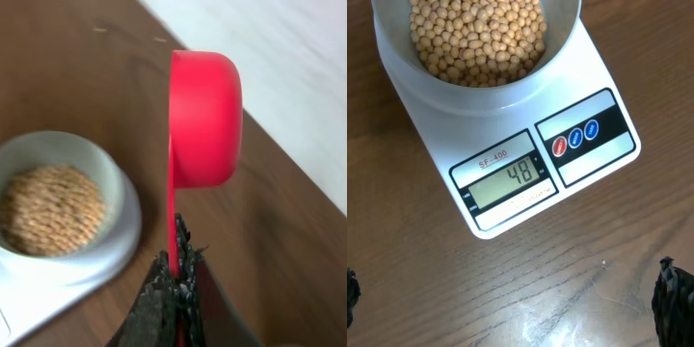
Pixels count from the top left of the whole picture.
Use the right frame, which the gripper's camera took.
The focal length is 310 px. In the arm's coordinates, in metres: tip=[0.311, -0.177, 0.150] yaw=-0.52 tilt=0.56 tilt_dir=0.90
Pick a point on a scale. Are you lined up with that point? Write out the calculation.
Scale: pixel (515, 174)
Where the gripper would land: (487, 236)
Error right in the picture ≈ 0.019 m
Error up in the picture ≈ 0.047 m
Picture right, in the arm's axes = (cos(yaw), sin(yaw)) = (cos(-0.52), sin(-0.52)) = (0.868, -0.497)
Picture up, in the arm's axes = (-sin(yaw), cos(yaw)) = (0.497, 0.868)
Move = error right × picture right + error up × picture up = 0.019 × (0.868, -0.497) + 0.047 × (0.497, 0.868) = (0.040, 0.031) m
New position = tip + move = (0.311, -0.177) + (0.040, 0.031) = (0.351, -0.146) m
Distance to move = √(0.040² + 0.031²) = 0.051 m
Lined up (within 0.02 m)? 0.051 ≥ 0.02, so no
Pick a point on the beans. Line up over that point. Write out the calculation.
Beans: pixel (476, 39)
Where the gripper would land: (487, 236)
Error right in the picture ≈ -0.011 m
Error up in the picture ≈ 0.131 m
Picture right, in the arm's axes = (cos(yaw), sin(yaw)) = (cos(-0.52), sin(-0.52)) = (0.868, -0.497)
Picture up, in the arm's axes = (-sin(yaw), cos(yaw)) = (0.497, 0.868)
Move = error right × picture right + error up × picture up = -0.011 × (0.868, -0.497) + 0.131 × (0.497, 0.868) = (0.056, 0.119) m
New position = tip + move = (0.311, -0.177) + (0.056, 0.119) = (0.367, -0.058) m
Distance to move = √(0.056² + 0.119²) = 0.132 m
Already lined up (within 0.02 m)? 0.132 ≥ 0.02, so no
